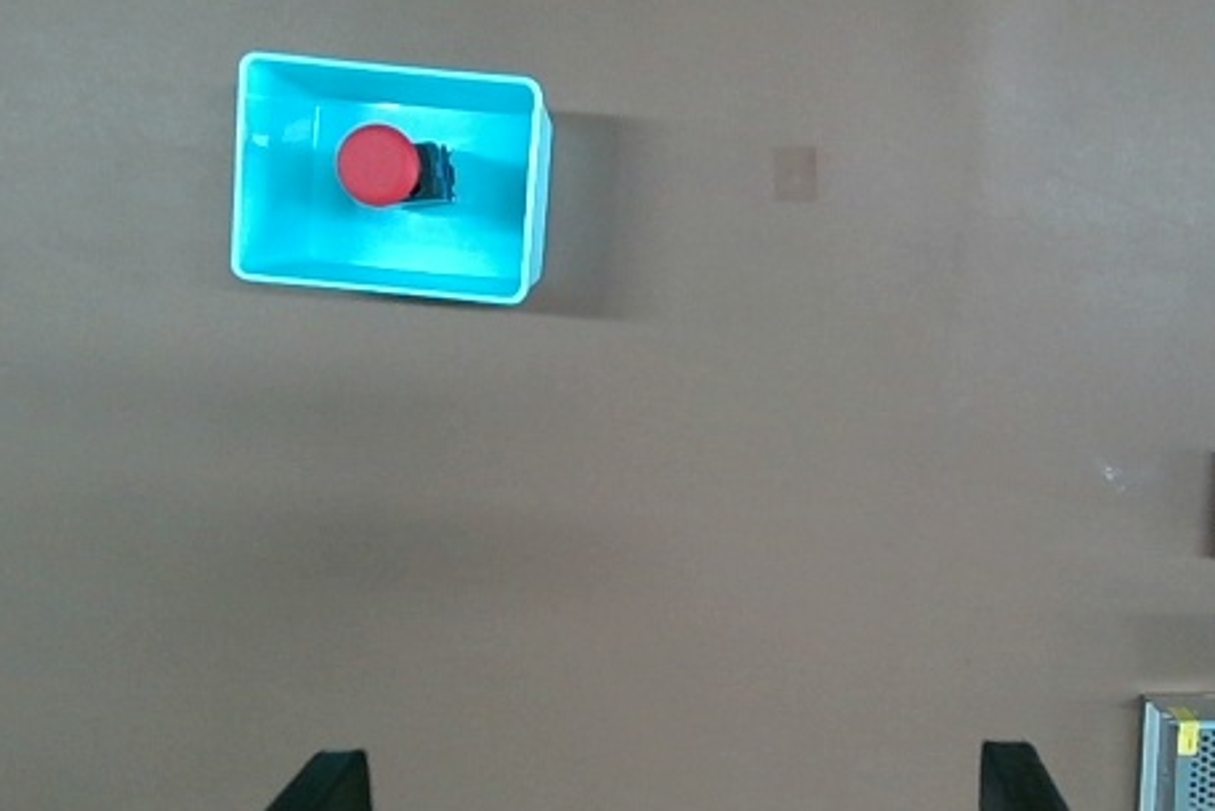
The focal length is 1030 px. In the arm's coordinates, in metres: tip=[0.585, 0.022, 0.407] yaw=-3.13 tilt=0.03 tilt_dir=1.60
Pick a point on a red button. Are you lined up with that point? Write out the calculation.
Red button: pixel (376, 158)
Spot straight below the gripper: (729, 403)
Offset right in the picture: about -0.161 m
Offset up in the picture: about 0.132 m
Picture right, in the arm's axes = (cos(yaw), sin(yaw)) = (cos(-3.13), sin(-3.13)) = (-1.000, -0.012)
Picture up, in the arm's axes = (-sin(yaw), cos(yaw)) = (0.012, -1.000)
Move = offset right * picture right + offset up * picture up = -0.161 * (-1.000, -0.012) + 0.132 * (0.012, -1.000) = (0.163, -0.130) m
New position = tip + move = (0.585, 0.022) + (0.163, -0.130) = (0.748, -0.108) m
Distance to move = sqrt(0.163^2 + (-0.130)^2) = 0.208 m
Lined up (within 0.02 m)? 0.208 >= 0.02, so no
